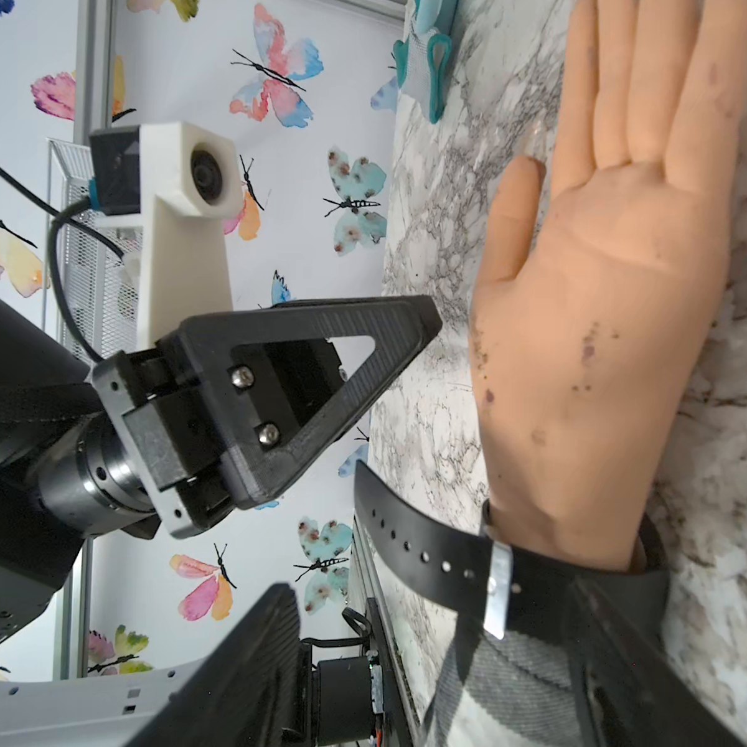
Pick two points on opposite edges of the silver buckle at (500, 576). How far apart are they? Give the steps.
Real size ≈ 2.3 cm
Opposite edges: (493, 636), (504, 544)
Size in pixels = √((504 - 493)² + (636 - 544)²) = 93 px
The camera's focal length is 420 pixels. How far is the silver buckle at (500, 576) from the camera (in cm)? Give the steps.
Distance from the camera = focal length · real size / size in pixels = 420 · 2.3 / 93 = 10.4 cm
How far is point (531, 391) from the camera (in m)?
0.11
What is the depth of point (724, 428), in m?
0.11
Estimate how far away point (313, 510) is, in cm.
70.1
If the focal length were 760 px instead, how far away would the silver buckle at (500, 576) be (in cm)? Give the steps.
Distance from the camera = focal length · real size / size in pixels = 760 · 2.3 / 93 = 18.8 cm
